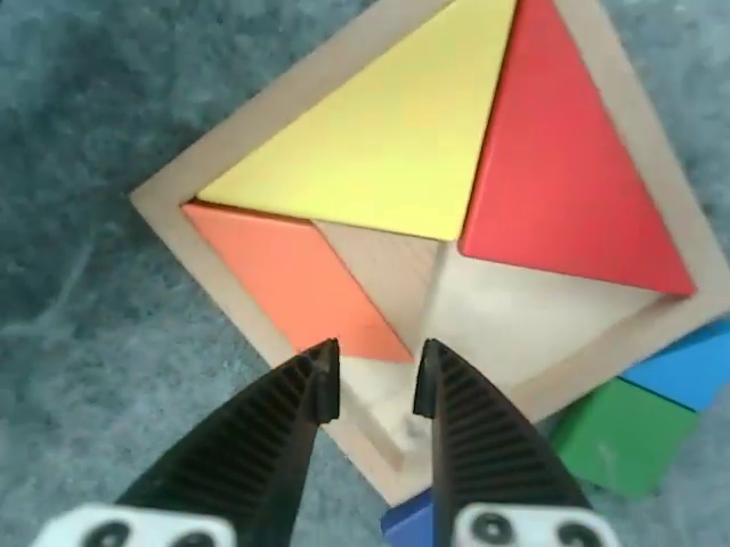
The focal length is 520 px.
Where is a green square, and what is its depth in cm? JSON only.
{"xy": [617, 439], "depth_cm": 16.2}
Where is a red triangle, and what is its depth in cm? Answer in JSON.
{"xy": [564, 205], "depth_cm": 13.5}
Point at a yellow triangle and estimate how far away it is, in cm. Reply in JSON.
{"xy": [381, 156], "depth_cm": 13.0}
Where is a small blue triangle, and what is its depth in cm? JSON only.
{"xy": [690, 369], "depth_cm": 15.6}
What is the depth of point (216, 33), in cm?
13.0
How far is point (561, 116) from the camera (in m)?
0.129
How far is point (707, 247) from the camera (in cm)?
14.2
